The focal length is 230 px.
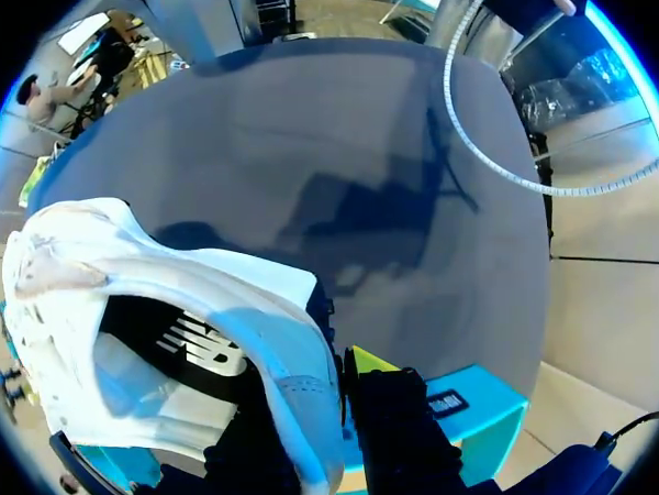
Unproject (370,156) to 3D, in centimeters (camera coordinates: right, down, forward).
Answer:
(5.8, -13.1, 31.3)

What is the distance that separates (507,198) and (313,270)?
36.7 centimetres

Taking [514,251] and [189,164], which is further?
[514,251]

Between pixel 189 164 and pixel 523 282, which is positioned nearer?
pixel 189 164

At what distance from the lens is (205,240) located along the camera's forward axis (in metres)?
0.298

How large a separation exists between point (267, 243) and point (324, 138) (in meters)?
0.170

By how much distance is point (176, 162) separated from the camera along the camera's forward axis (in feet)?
0.978

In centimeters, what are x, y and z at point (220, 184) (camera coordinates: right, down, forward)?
(-15.8, -9.2, 30.1)

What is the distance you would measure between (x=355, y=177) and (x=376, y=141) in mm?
69

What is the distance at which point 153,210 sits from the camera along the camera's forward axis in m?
0.294

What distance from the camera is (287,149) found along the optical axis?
1.008 ft

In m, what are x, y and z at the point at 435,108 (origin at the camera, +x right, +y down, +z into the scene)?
(0.182, -0.244, 0.321)

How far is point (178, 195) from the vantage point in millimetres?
298

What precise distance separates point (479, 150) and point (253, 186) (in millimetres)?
382

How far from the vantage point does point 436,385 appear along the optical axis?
0.945ft

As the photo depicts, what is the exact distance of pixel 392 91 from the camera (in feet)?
1.042

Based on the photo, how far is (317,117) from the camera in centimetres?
31.0

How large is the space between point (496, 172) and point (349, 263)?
321 mm

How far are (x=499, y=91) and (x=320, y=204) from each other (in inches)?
19.77

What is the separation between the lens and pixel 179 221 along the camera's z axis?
29.7 centimetres
